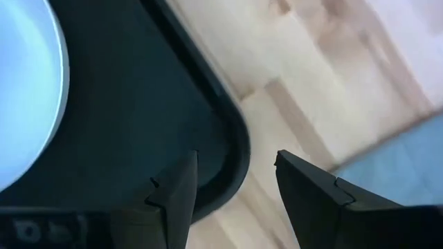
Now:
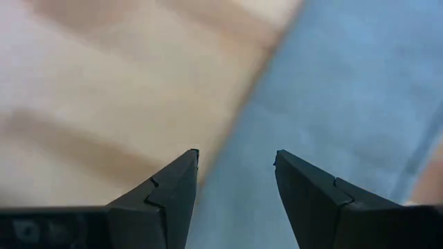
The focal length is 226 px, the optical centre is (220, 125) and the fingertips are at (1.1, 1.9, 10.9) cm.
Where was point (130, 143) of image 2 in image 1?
[317, 124]
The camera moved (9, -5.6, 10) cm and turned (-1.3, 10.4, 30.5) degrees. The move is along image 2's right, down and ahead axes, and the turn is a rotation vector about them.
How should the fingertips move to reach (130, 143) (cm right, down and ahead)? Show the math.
Same point in image 1: (317, 124)
Lens distortion: small
With the camera's turn undone = (317, 124) rotated by (1.3, -10.4, -30.5) degrees = (259, 83)
Disparity in x = 259 - 130 = 129 px
Pixels from centre = 259 - 220 = 39 px
Depth = (focal length * move right - pixels from centre * move ahead) / disparity = (226 * 9 - 39 * 10) / 129 = (2034 - 390) / 129 = 1644 / 129 = 12.7 cm
Right of the camera = (x - centre x) * depth / focal length = (130 - 220) * 12.7 / 226 = -5.1 cm
Down from the camera = (y - centre y) * depth / focal length = (143 - 125) * 12.7 / 226 = 1.0 cm
Offset = (right, down, depth) - fingertips = (-5.1, 1.0, 12.7) - (1.1, 1.9, 10.9) = (-6.2, -0.9, 1.8) cm
If I closed now, would that point be between the fingertips? no
